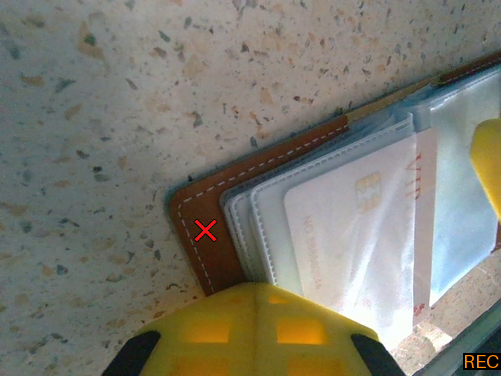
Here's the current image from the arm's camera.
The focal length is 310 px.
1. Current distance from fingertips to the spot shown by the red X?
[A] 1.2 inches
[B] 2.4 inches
[A]
